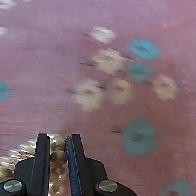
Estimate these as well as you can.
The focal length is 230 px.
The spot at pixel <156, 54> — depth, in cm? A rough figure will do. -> It's 19 centimeters away.
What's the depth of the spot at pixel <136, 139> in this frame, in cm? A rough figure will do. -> It's about 16 centimeters away.
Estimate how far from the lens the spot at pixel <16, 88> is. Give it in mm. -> Approximately 201 millimeters.
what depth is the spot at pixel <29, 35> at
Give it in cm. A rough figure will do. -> The camera is 23 centimeters from the spot at pixel <29, 35>.
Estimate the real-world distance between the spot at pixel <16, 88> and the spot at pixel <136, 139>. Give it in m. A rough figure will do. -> Close to 0.12 meters.
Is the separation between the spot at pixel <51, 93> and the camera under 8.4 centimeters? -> no
